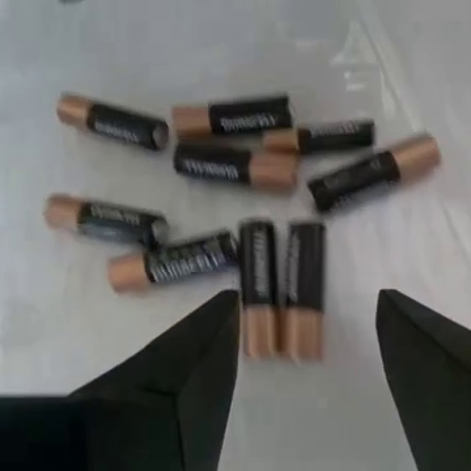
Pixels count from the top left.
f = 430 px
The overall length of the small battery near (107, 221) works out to 0.05 metres.
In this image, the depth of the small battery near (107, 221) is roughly 0.16 metres.
